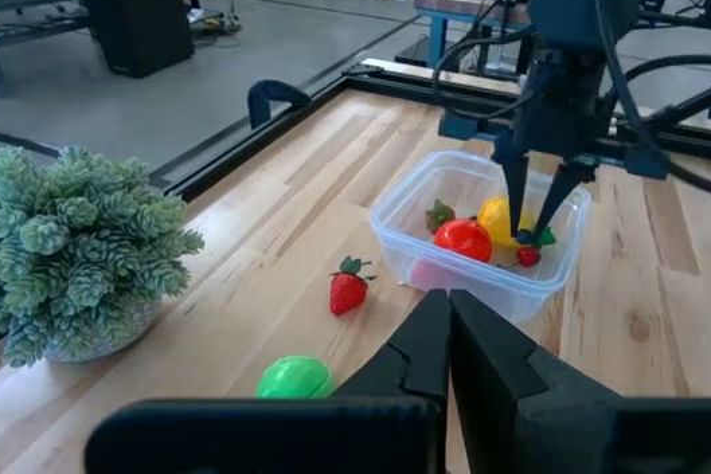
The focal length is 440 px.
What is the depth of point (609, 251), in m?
0.461
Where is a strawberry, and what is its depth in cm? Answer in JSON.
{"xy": [347, 288], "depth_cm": 36.5}
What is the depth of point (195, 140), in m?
2.410
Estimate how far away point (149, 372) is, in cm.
31.3
